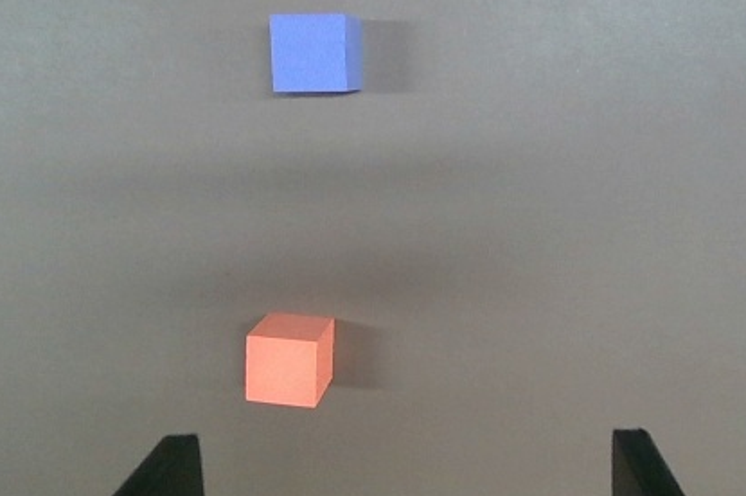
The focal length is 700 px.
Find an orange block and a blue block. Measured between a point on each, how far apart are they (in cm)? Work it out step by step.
Orange block: at (288, 347), depth ≈ 58.8 cm
Blue block: at (315, 47), depth ≈ 53.8 cm
Gap across the image ≈ 24.6 cm
Depth gap = 58.8 - 53.8 = 5.0 cm
Distance = √(gap across the image² + depth gap²) = √(24.6² + 5.0²) = 25.1 cm
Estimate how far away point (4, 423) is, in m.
0.692
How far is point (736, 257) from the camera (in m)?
0.604
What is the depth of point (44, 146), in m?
0.635
